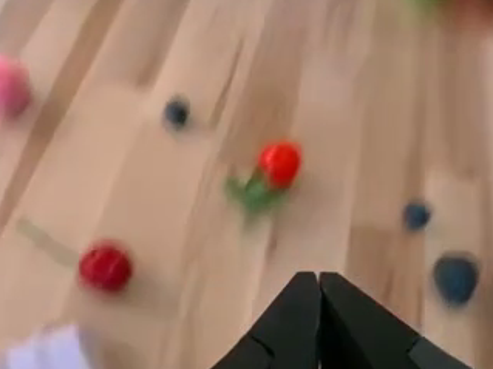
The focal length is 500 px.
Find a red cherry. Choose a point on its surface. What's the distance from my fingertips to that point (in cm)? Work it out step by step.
Where the fingertips would meet: pixel (327, 299), depth ≈ 11.0 cm
Red cherry: pixel (102, 267), depth ≈ 23.9 cm
Ahead = object depth - fingertip depth = 23.9 - 11.0 = 12.9 cm
Right of the fingertips ≈ -9.5 cm
Down from the fingertips ≈ 0.8 cm
Straight-line distance = √(ahead² + right² + down²) = √(12.9² + (-9.5)² + 0.8²) = 16.0 cm
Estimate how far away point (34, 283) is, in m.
0.25
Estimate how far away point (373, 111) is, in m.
0.33
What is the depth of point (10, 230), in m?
0.26
